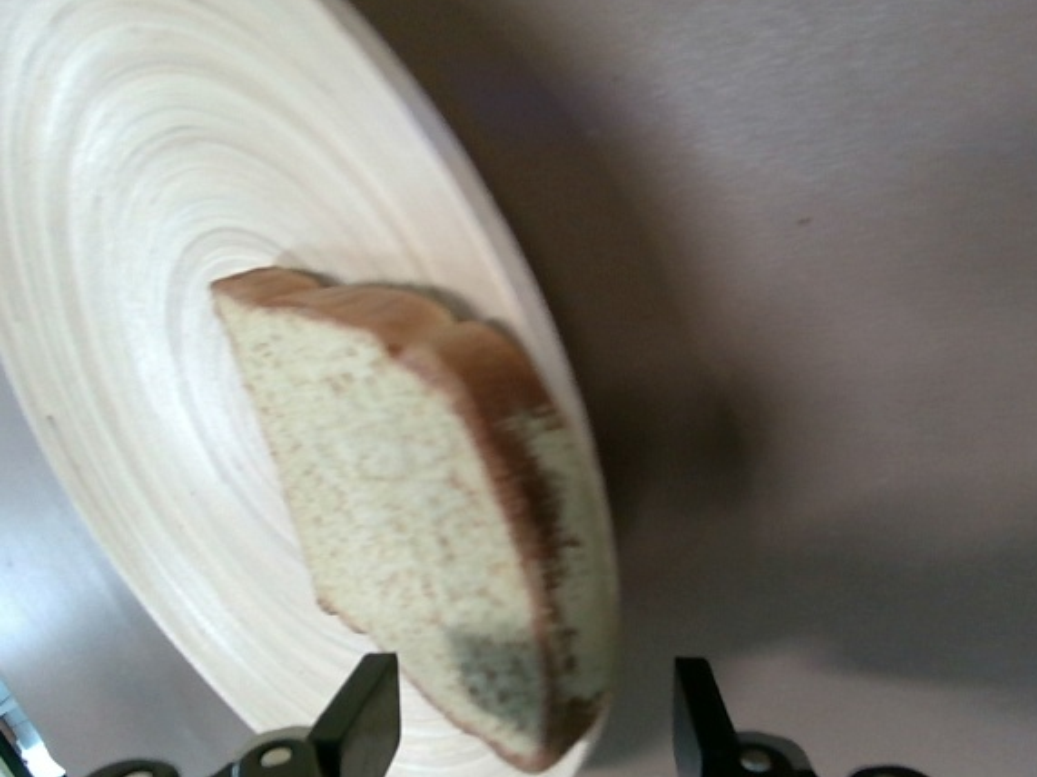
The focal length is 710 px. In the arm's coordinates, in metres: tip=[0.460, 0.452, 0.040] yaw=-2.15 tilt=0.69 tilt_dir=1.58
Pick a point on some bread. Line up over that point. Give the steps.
Bread: at (442, 492)
Spot straight below the gripper: (539, 689)
Error right in the image ≈ -0.013 m
Error up in the image ≈ 0.055 m
Image right, in the arm's axes = (cos(yaw), sin(yaw)) = (cos(-2.15), sin(-2.15)) = (-0.547, -0.837)
Image up, in the arm's axes = (-sin(yaw), cos(yaw)) = (0.837, -0.547)
Move = error right × image right + error up × image up = -0.013 × (-0.547, -0.837) + 0.055 × (0.837, -0.547) = (0.053, -0.019) m
Target = tip + move = (0.460, 0.452) + (0.053, -0.019) = (0.513, 0.433) m
Length of the move = √(0.053² + (-0.019)²) = 0.056 m
Lined up to begin with (within 0.02 m)? 0.056 ≥ 0.02, so no
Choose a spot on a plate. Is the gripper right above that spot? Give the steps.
Plate: at (191, 140)
Spot straight below the gripper: (539, 689)
Error right in the image ≈ -0.127 m
Error up in the image ≈ 0.113 m
Image right, in the arm's axes = (cos(yaw), sin(yaw)) = (cos(-2.15), sin(-2.15)) = (-0.547, -0.837)
Image up, in the arm's axes = (-sin(yaw), cos(yaw)) = (0.837, -0.547)
Move = error right × image right + error up × image up = -0.127 × (-0.547, -0.837) + 0.113 × (0.837, -0.547) = (0.164, 0.044) m
Target = tip + move = (0.460, 0.452) + (0.164, 0.044) = (0.624, 0.496) m
Length of the move = √(0.164² + 0.044²) = 0.170 m
Lined up (within 0.02 m)? 0.170 ≥ 0.02, so no
